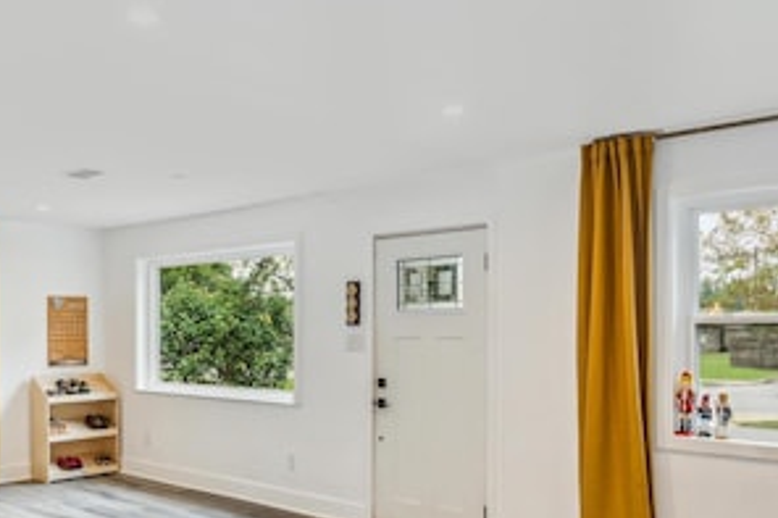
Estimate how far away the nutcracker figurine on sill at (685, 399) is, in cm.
426.6
